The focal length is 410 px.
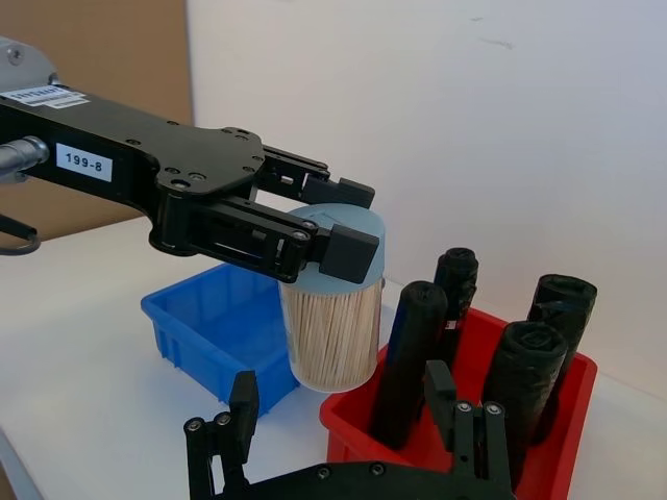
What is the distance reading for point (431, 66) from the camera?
20.26 inches

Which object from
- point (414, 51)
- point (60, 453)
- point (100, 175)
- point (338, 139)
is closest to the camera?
point (100, 175)

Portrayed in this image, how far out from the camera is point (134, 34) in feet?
2.297

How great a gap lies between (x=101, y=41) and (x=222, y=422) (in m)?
0.745

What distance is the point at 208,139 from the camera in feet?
0.578

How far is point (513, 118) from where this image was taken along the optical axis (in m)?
0.475

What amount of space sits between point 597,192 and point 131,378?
54.5cm

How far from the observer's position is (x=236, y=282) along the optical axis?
0.538 meters

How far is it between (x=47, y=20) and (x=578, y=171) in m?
0.756

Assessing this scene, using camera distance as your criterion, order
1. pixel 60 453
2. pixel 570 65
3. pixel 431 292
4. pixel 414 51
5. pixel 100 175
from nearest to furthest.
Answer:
pixel 100 175, pixel 431 292, pixel 60 453, pixel 570 65, pixel 414 51

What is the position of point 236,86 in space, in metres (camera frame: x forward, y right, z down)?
(0.739, -0.173, -0.296)

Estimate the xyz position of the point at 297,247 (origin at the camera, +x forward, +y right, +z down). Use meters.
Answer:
(0.138, -0.012, -0.001)

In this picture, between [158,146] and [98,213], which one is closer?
[158,146]

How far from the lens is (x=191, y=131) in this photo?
6.93 inches

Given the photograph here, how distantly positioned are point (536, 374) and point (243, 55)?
66.7cm

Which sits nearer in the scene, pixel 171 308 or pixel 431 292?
pixel 431 292

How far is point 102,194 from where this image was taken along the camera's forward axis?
6.07 inches

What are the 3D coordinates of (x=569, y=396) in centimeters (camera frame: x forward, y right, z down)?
(39.4, 23.0, 14.1)

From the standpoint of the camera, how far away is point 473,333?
0.479 metres

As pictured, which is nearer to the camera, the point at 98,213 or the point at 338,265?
the point at 338,265

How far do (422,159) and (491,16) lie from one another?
0.183 meters

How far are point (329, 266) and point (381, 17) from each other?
497 mm

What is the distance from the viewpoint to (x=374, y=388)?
38.4 cm
